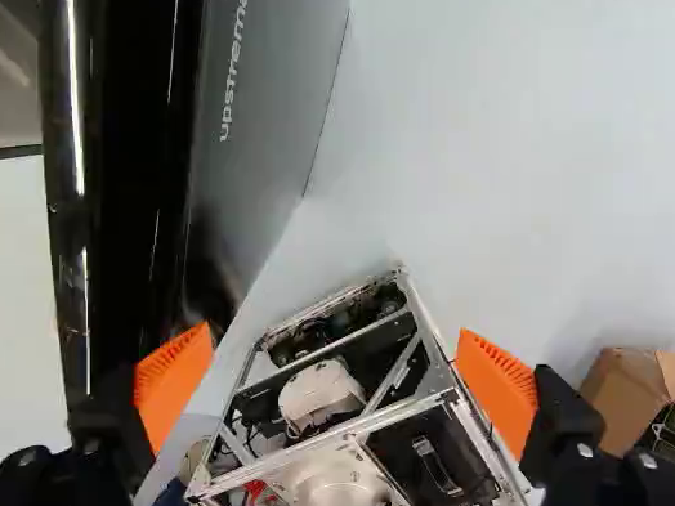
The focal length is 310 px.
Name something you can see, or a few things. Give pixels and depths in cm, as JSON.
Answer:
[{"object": "cardboard box", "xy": [634, 395], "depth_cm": 94.0}]

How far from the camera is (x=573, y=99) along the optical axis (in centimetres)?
82.2

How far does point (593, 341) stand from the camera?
1.085 meters

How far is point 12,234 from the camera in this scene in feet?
3.093

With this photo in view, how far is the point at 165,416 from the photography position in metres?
0.127

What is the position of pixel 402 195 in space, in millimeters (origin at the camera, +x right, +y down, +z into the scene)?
(187, -166, 899)

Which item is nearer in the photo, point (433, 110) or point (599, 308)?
point (433, 110)

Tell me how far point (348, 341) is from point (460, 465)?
322mm

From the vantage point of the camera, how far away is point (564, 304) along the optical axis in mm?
1033

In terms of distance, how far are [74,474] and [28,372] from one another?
1.547 meters

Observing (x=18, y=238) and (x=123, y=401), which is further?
(x=18, y=238)

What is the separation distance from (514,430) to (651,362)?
1251 mm

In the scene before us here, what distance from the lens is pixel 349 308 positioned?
0.950 meters

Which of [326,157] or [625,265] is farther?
[625,265]

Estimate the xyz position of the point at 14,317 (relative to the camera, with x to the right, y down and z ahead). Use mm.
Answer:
(-1137, 227, 1047)

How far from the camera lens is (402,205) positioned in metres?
0.911

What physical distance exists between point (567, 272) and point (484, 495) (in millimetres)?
741

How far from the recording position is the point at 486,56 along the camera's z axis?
789 millimetres
